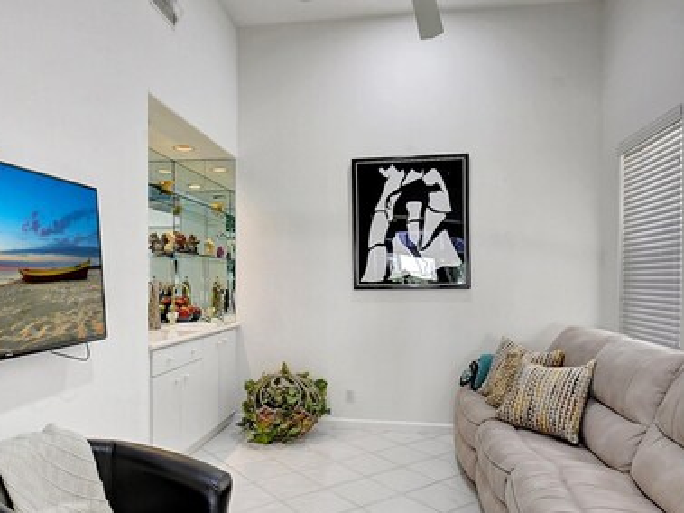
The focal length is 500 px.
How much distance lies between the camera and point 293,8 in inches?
179

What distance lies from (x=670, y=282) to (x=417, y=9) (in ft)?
7.65

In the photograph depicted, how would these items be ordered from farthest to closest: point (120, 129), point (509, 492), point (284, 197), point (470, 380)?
1. point (284, 197)
2. point (470, 380)
3. point (120, 129)
4. point (509, 492)

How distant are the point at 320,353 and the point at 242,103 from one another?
246 cm

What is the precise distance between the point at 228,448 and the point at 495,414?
2.09 metres

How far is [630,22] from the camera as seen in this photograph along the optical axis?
3854 millimetres

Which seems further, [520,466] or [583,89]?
[583,89]

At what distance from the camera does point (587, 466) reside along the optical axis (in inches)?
92.6

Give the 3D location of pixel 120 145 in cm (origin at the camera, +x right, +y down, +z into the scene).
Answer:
(-124, -61, 283)

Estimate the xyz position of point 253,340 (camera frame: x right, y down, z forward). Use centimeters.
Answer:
(-85, 81, 469)

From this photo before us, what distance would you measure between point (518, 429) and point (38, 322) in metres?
2.60

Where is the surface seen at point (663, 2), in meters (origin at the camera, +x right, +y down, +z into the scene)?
(2.03, -1.59, 3.35)

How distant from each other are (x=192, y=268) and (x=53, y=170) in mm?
2262

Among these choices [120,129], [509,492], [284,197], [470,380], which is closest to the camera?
[509,492]

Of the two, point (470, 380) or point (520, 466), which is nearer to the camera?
point (520, 466)

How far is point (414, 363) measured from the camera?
446 centimetres

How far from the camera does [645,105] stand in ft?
11.7

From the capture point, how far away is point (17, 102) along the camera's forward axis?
207cm

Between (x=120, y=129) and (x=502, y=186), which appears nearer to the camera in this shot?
(x=120, y=129)

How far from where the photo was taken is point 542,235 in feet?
14.4

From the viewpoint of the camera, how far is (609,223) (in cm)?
416

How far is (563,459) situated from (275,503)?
1685 mm

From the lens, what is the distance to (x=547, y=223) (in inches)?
173
